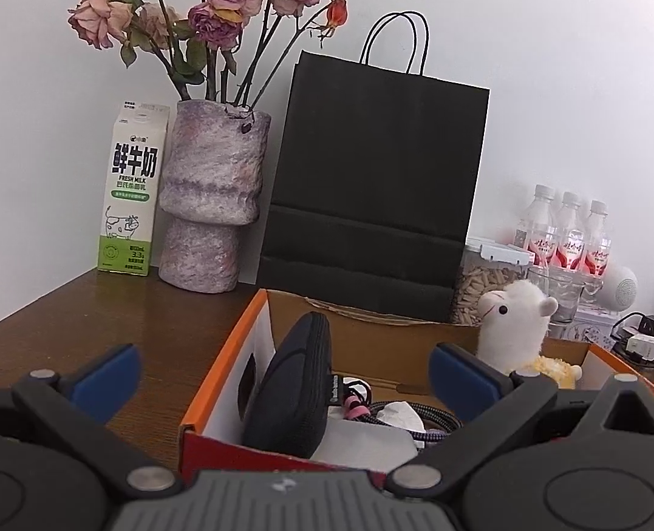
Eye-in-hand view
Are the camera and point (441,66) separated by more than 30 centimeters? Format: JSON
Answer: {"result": true}
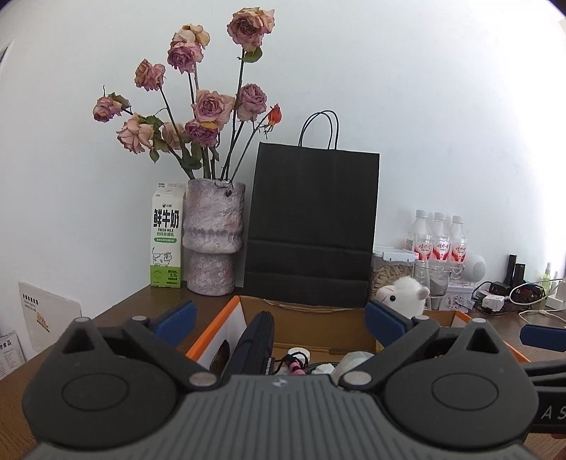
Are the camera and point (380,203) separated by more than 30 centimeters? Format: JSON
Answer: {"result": true}
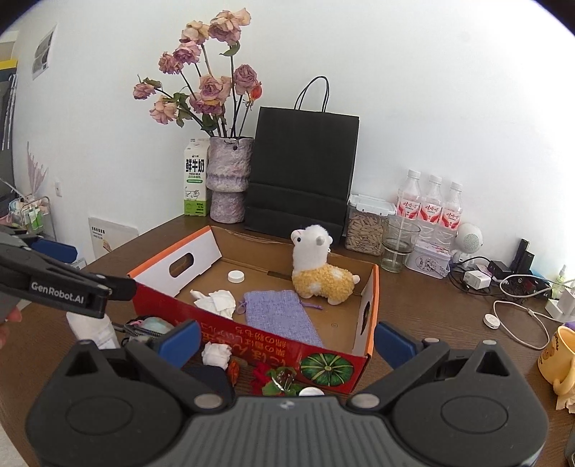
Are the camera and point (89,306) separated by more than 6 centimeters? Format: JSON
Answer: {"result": true}
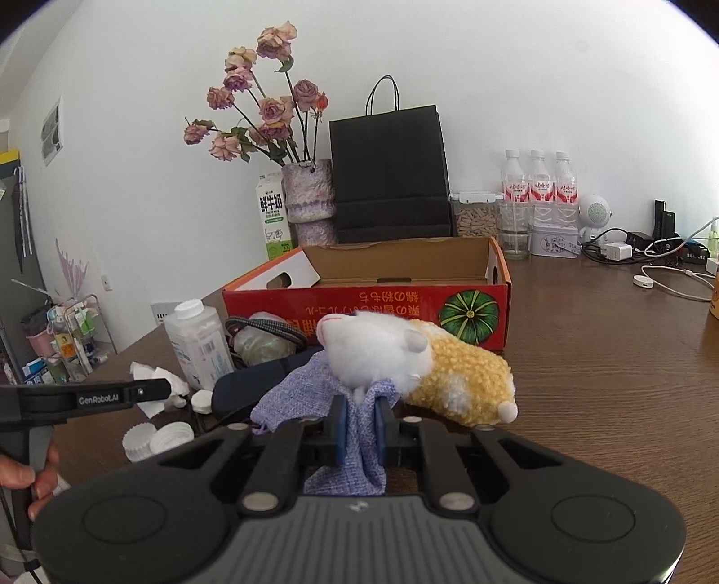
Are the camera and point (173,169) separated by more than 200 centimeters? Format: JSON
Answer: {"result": false}
